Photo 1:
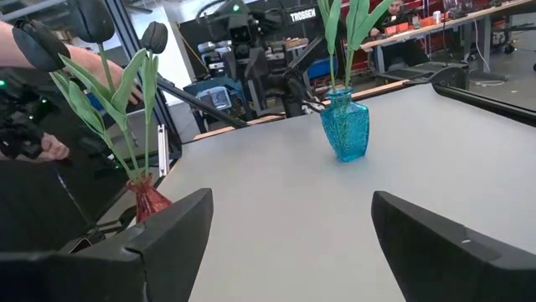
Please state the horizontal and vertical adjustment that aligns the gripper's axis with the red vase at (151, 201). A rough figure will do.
8 in to the left and 7 in down, then it's aligned.
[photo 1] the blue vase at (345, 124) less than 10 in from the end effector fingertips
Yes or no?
no
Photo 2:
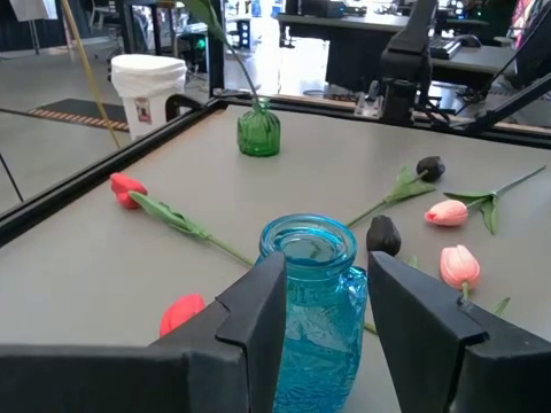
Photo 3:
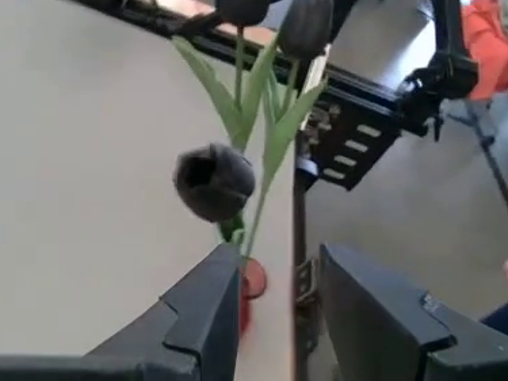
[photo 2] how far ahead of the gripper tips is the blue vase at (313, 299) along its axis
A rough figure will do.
About 2 in, forward only.
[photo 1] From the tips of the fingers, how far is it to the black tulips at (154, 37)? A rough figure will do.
My estimate: 15 in.
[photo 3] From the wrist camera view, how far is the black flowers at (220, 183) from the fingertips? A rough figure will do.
Around 3 in to the black flowers at (220, 183).
